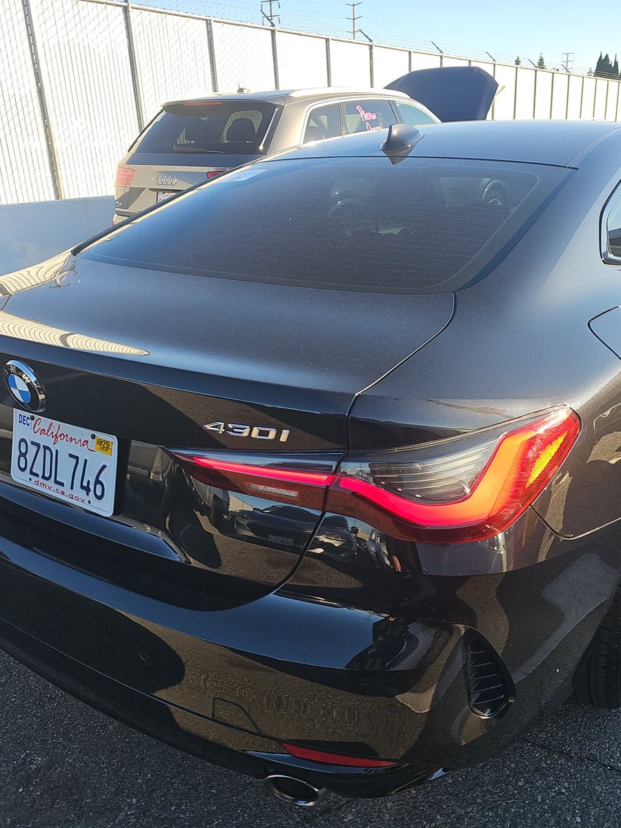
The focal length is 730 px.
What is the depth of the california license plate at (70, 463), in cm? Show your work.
Opposite edges: (11, 450), (116, 479)
Physical span ~ 20.1 cm
Span in pixels = sqrt((116 - 11)**2 + (479 - 450)**2) = 109 px
Depth = focal length * physical span / span in pixels = 730 * 20.1 / 109 = 134.6 cm
